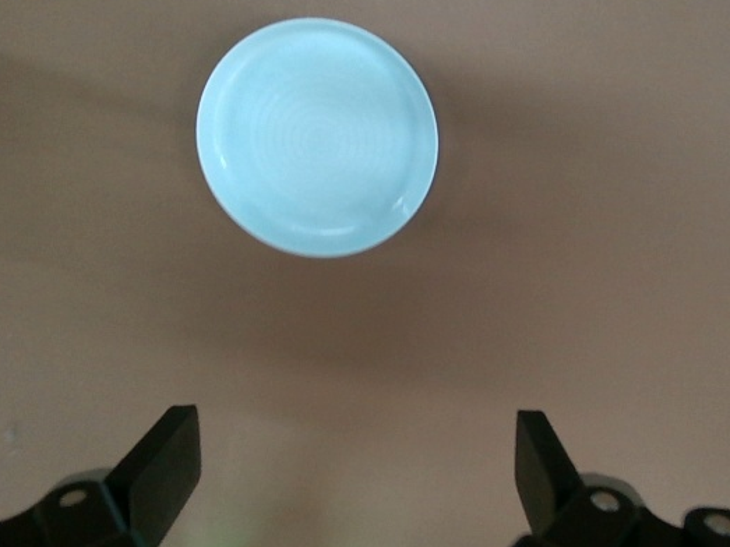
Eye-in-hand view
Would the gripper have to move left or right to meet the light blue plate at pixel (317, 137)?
Going by the photo, left.
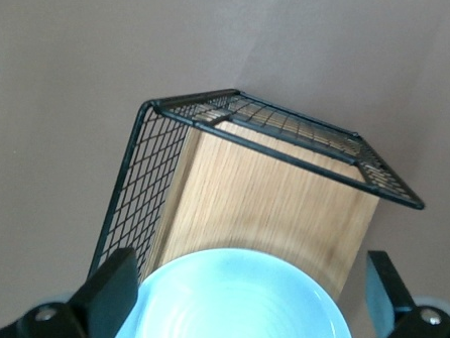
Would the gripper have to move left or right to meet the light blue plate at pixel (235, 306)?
Going by the photo, left.
